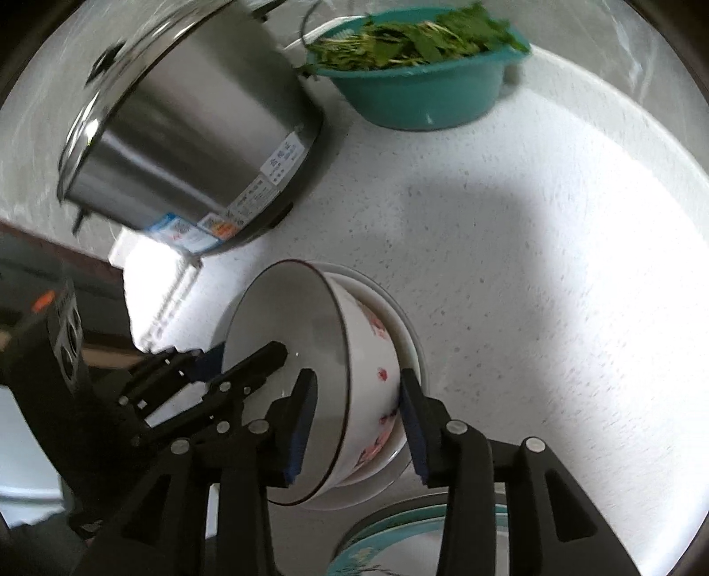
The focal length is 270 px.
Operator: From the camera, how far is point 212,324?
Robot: 25.6 centimetres
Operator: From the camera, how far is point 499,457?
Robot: 6.5 centimetres
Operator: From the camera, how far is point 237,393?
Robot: 12.0 centimetres
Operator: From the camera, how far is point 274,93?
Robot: 14.6 centimetres
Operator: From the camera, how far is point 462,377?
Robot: 16.6 centimetres
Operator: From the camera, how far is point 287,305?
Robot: 14.2 centimetres
